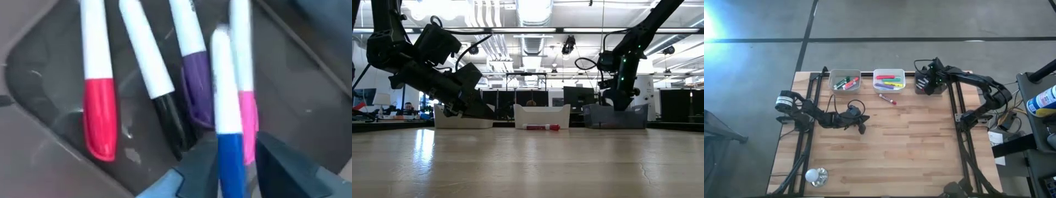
Query: Quick one: depth of the blue-capped white marker near x=226, y=119?
Result: 11.2cm
Query: Still short of the black bin near x=47, y=59 after the jaws advance 10cm straight ahead?
Result: Nope
Query: Which way is the black bin near x=47, y=59 from the fingertips, left or right, and how far?
Result: Left 9.4cm
Query: The black bin near x=47, y=59: does the gripper go up or down in its camera picture to point straight at it?
Result: Up
Query: By how much, and which way, is the blue-capped white marker near x=226, y=119 off to the side of the gripper?
Result: Left 0.6cm
